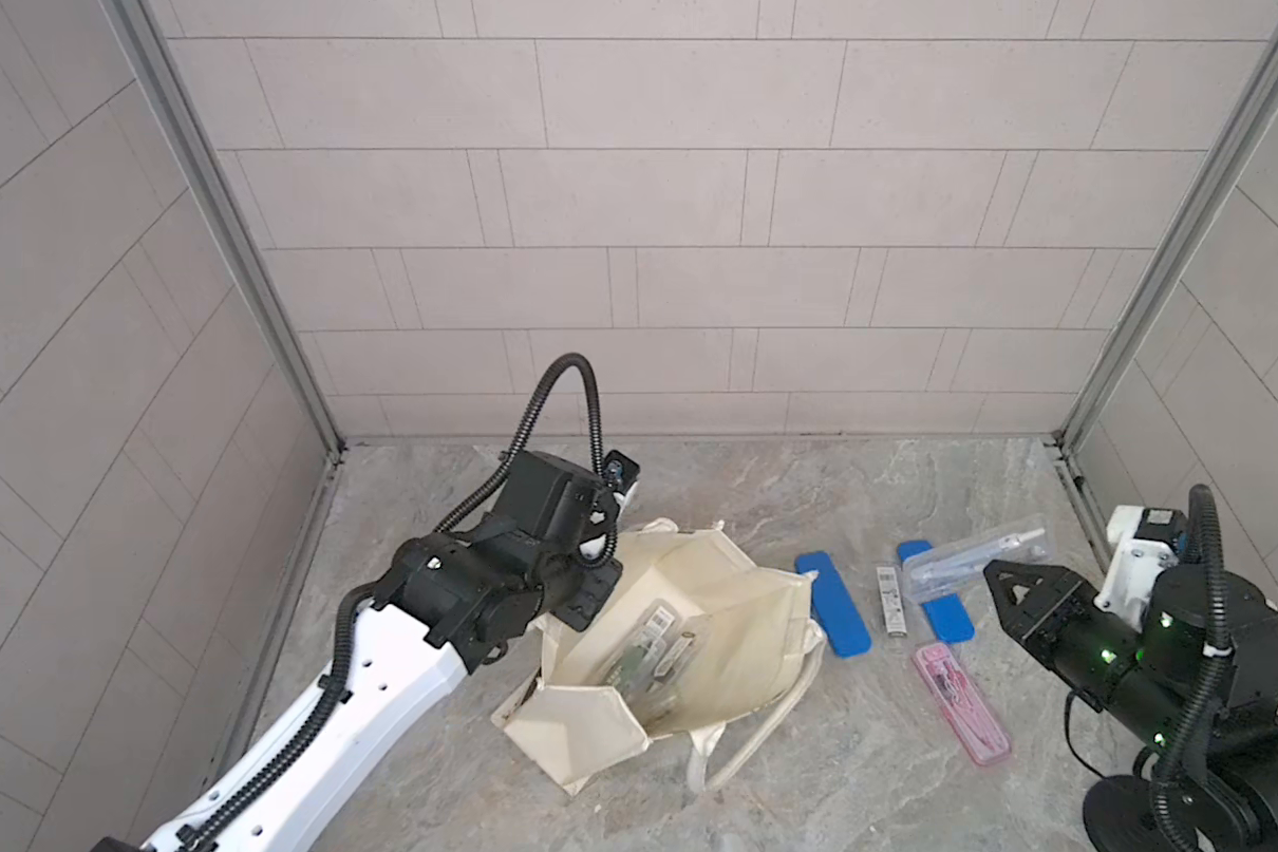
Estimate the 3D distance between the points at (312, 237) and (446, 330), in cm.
20.2
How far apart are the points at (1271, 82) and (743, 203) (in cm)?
56.7
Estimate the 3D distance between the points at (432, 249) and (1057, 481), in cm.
95.5
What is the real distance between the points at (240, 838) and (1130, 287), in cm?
115.2
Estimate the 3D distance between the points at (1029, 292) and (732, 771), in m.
0.752
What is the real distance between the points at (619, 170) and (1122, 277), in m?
0.674
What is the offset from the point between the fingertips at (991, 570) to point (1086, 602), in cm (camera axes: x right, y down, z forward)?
2.1, 1.2, -10.6
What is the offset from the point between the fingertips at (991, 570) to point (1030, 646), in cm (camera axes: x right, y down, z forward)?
-1.6, 4.3, -10.3
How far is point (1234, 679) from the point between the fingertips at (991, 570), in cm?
21.6
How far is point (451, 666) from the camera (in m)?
0.472
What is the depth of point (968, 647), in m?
0.980
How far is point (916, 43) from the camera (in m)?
0.825
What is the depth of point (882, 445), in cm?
121.2
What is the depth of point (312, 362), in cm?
112.4
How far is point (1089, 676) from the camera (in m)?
0.533
